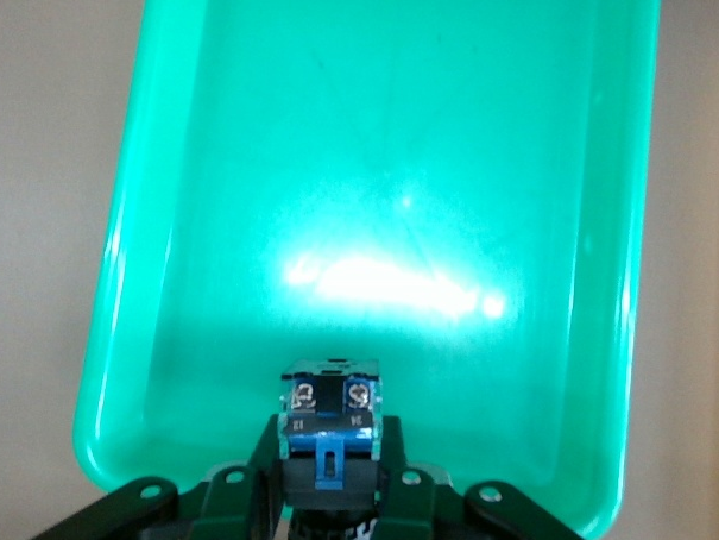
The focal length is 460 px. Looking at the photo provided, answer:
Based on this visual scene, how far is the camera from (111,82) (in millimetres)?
251

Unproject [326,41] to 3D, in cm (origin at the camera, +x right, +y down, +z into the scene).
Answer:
(-1.8, -12.5, 25.2)

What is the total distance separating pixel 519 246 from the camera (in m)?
0.238

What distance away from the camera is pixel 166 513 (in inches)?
4.19

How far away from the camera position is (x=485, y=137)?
0.244 meters

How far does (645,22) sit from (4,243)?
0.348 meters

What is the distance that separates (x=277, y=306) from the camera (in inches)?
9.36

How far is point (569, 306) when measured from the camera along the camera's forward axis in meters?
0.234

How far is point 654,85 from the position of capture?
9.64 inches

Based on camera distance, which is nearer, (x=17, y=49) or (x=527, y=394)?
(x=527, y=394)

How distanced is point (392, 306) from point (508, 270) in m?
0.063

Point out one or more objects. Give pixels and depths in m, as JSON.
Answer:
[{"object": "button", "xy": [329, 413], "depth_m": 0.130}]

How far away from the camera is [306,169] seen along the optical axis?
245 mm

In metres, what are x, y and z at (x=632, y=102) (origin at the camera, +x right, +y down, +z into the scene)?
(0.136, -0.083, 0.226)

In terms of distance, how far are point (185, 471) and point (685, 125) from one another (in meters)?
0.310

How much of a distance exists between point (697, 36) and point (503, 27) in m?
0.105

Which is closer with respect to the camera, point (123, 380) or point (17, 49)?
point (123, 380)
